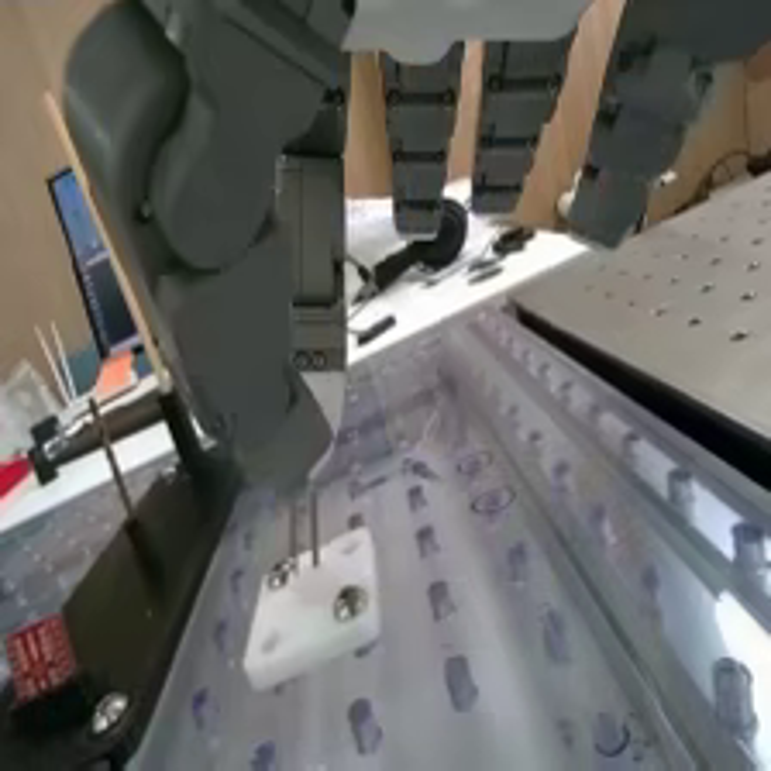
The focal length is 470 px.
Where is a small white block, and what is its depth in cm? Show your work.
Pixel: (294, 631)
Endpoints: (249, 637), (377, 579)
Span in the image = sqrt((377 - 249)^2 + (637 - 579)^2) = 141 px
Actual span ≈ 4.1 cm
Depth = focal length * actual span / span in the image = 470 * 4.1 / 141 = 13.7 cm
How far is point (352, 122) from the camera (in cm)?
256.8
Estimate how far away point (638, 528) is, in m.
0.13
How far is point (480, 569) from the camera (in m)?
0.14
